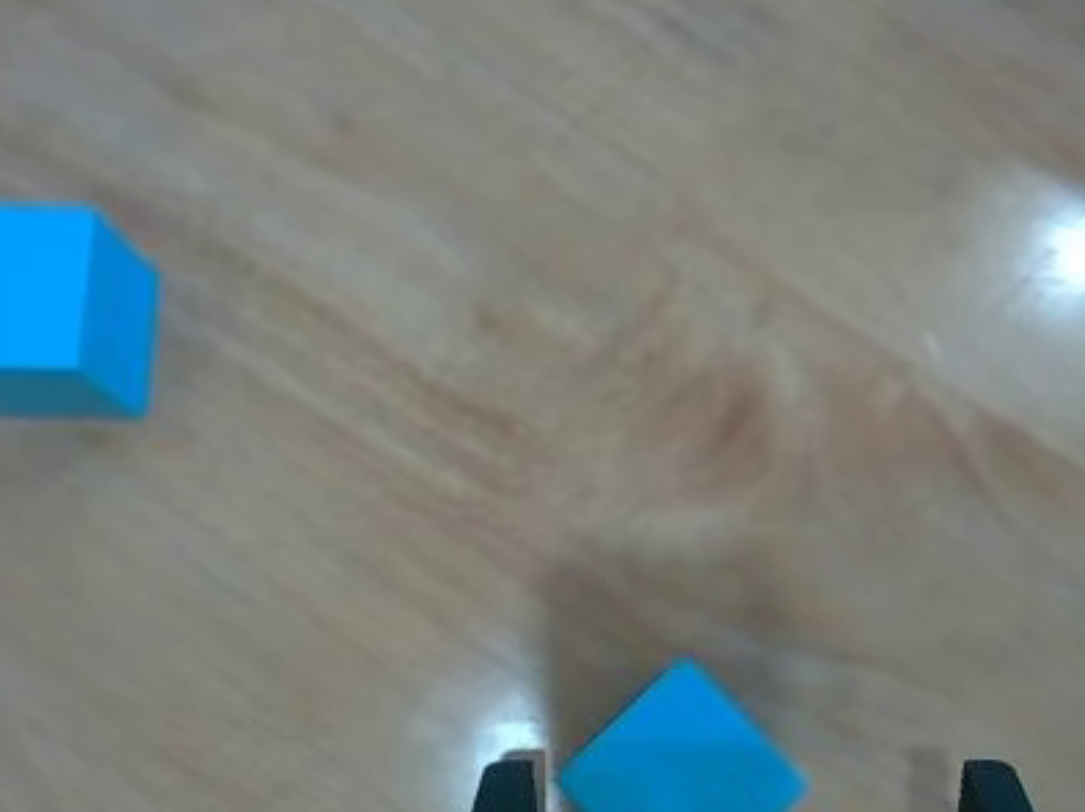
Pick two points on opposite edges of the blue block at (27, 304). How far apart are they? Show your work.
Physical size: about 4.0 cm
Opposite edges: (23, 417), (32, 205)
Size in the image = sqrt((32 - 23)^2 + (417 - 205)^2) = 212 px
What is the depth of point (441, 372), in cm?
21.8
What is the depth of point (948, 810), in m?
0.209
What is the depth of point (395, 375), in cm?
21.7
